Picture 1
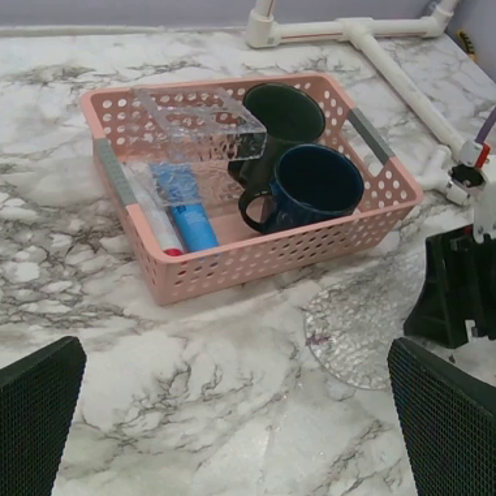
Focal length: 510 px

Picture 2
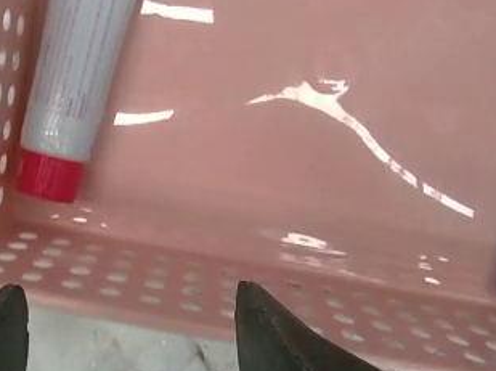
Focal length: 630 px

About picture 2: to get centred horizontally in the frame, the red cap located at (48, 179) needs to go right.
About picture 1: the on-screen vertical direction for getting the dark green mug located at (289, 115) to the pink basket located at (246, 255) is down
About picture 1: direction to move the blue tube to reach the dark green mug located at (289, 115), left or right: right
